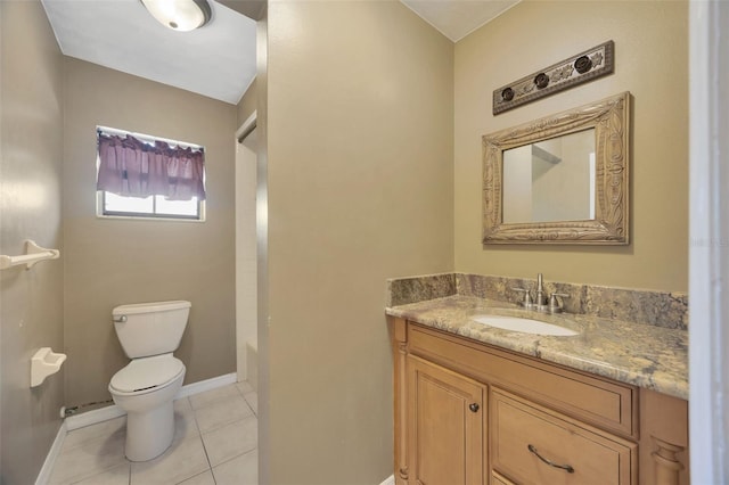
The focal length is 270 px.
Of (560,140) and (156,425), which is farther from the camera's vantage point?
(156,425)

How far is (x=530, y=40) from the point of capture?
1329mm

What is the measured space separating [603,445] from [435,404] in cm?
56

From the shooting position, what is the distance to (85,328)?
6.13 ft

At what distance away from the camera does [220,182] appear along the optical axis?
7.75 feet

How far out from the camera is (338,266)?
117 cm

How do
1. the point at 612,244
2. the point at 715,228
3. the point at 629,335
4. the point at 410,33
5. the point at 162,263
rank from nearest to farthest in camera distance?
the point at 715,228 < the point at 629,335 < the point at 612,244 < the point at 410,33 < the point at 162,263

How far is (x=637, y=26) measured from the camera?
104cm

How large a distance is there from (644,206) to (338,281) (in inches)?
48.2

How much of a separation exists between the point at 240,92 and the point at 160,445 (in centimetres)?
254

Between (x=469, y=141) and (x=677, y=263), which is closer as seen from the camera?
(x=677, y=263)

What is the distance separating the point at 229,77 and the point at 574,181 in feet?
7.73

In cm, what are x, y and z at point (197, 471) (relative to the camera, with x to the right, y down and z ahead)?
(-91, 126, 149)

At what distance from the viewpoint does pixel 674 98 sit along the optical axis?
3.18ft

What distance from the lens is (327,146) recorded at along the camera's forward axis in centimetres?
113

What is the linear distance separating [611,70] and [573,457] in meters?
1.40

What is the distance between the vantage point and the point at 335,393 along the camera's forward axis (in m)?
1.15

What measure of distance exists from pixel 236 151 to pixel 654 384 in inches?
110

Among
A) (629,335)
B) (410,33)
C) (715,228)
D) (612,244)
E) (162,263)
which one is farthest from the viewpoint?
(162,263)

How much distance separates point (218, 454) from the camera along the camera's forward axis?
1608mm

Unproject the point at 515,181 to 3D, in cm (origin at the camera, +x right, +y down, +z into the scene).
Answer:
(78, -32, 141)

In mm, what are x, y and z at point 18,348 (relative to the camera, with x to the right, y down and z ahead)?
(-1436, 442, 1128)
